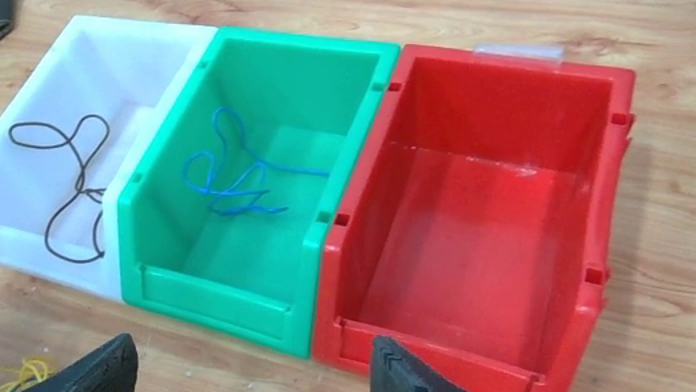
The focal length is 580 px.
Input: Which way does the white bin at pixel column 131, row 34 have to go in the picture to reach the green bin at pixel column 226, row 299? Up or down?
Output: down
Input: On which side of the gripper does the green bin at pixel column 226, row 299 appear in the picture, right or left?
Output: left
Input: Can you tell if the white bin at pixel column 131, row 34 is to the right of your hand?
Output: no
